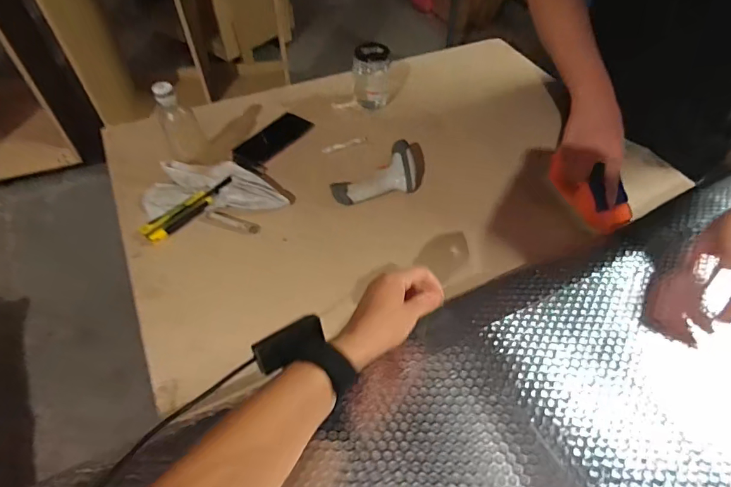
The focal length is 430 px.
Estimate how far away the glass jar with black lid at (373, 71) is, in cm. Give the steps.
Opposite edges: (373, 41), (369, 110)
Real size across the view ≈ 14.6 cm
Size in pixels = sqrt((373 - 369)^2 + (110 - 41)^2) = 69 px
Distance = focal length * real size / size in pixels = 430 * 14.6 / 69 = 91.0 cm
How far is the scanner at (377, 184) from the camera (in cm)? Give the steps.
Opposite edges: (336, 201), (420, 147)
Real size across the view ≈ 18.1 cm
Size in pixels = sqrt((420 - 336)^2 + (201 - 147)^2) = 100 px
Distance = focal length * real size / size in pixels = 430 * 18.1 / 100 = 77.8 cm
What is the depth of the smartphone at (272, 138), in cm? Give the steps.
Opposite edges: (237, 164), (303, 118)
Real size across the view ≈ 16.3 cm
Size in pixels = sqrt((303 - 237)^2 + (164 - 118)^2) = 80 px
Distance = focal length * real size / size in pixels = 430 * 16.3 / 80 = 87.6 cm
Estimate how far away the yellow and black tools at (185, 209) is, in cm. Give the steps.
Opposite edges: (143, 235), (231, 180)
Real size across the view ≈ 17.8 cm
Size in pixels = sqrt((231 - 143)^2 + (235 - 180)^2) = 104 px
Distance = focal length * real size / size in pixels = 430 * 17.8 / 104 = 73.6 cm
